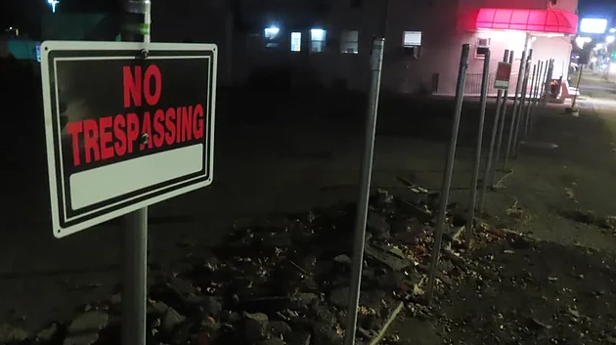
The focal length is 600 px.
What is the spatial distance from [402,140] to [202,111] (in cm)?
1261

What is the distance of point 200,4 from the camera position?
28716 millimetres

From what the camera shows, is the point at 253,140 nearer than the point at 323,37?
Yes

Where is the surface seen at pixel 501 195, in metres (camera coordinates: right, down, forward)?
(2.89, 0.35, 9.02)

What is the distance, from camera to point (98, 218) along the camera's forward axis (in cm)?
166

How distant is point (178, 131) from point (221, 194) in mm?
6820

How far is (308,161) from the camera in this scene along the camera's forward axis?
447 inches

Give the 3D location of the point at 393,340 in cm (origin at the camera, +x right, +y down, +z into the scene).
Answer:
(65, 128, 452)

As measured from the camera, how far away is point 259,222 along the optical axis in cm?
736

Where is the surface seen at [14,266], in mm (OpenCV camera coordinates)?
(-2854, 911, 5755)

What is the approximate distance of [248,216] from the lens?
301 inches

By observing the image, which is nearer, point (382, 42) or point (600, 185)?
point (382, 42)

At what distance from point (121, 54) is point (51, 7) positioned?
39287mm

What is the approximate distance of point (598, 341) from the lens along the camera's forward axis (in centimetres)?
468

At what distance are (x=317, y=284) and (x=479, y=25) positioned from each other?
2469cm

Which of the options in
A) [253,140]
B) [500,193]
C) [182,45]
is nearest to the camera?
[182,45]

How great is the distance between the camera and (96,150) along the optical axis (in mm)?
1608

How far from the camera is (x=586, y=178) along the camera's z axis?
35.7ft

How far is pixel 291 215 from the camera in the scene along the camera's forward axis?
25.2 feet

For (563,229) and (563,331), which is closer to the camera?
(563,331)

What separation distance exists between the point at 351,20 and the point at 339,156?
19.6 m

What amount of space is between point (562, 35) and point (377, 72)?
27780 millimetres

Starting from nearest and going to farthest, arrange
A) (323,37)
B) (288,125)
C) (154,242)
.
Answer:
(154,242) < (288,125) < (323,37)
